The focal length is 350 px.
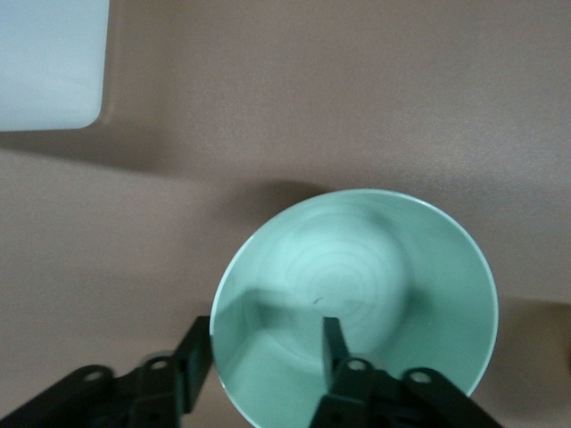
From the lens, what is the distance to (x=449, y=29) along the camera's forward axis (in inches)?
6.44

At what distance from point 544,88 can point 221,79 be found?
16.0 centimetres

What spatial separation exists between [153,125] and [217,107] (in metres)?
0.03

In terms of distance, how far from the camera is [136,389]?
0.340ft

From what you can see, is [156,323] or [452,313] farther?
[156,323]

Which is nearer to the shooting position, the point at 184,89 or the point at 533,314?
the point at 184,89

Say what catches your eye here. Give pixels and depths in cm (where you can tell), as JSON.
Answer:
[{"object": "bowl", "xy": [375, 268], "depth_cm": 18.3}, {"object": "clear box", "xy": [45, 62]}]

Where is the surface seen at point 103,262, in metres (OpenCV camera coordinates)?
(-0.094, 0.023, 0.175)

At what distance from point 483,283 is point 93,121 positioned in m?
0.19

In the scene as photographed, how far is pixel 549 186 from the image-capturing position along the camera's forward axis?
181 mm

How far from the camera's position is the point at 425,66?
166mm

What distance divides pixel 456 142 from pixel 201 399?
19.5 cm

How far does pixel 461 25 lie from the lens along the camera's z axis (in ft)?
0.54

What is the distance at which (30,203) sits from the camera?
16.7 cm

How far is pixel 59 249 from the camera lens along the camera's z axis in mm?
173

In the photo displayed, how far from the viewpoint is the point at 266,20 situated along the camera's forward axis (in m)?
0.16

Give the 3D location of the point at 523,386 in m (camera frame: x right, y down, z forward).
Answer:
(0.140, 0.100, 0.204)
